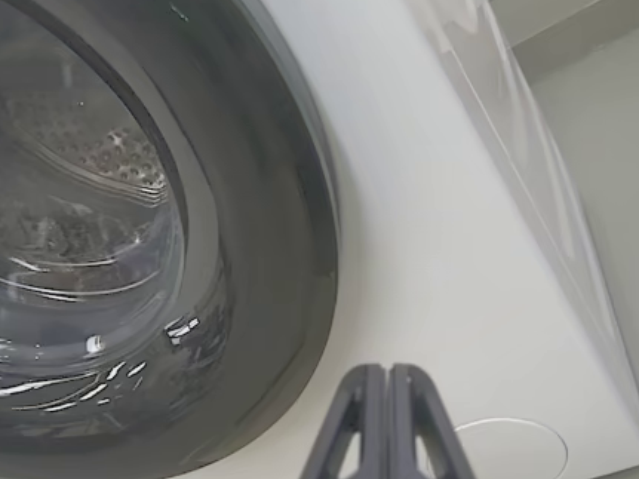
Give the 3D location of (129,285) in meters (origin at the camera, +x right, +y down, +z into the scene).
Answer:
(-0.126, 0.031, 0.494)

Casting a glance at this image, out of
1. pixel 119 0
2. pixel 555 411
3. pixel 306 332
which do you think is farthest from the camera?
pixel 555 411

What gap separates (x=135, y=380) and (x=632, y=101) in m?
0.70

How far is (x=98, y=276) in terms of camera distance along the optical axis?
1.653 feet

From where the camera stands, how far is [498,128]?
41.6cm

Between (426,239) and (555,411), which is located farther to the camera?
(555,411)

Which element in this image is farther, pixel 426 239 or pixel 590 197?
pixel 590 197

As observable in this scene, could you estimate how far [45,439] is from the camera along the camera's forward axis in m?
0.52

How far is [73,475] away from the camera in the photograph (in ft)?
1.76

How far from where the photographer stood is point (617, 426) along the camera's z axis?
496 mm

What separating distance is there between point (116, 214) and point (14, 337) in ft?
0.43

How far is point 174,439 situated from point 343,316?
141 mm

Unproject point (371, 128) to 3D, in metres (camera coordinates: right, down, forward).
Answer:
(0.028, -0.059, 0.387)

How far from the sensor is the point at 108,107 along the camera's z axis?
16.60 inches

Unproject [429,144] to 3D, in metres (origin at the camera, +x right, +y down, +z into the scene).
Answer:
(0.059, -0.050, 0.388)

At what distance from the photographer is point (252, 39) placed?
0.33 m

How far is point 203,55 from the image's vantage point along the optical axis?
0.33 m

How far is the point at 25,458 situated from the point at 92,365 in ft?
0.32

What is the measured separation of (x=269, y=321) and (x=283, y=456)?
7.17 inches

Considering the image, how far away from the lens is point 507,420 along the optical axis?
505 mm

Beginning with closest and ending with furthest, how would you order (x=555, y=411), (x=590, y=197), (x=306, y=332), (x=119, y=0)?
1. (x=119, y=0)
2. (x=306, y=332)
3. (x=555, y=411)
4. (x=590, y=197)

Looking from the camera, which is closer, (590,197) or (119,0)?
(119,0)

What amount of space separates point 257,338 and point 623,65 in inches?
29.52
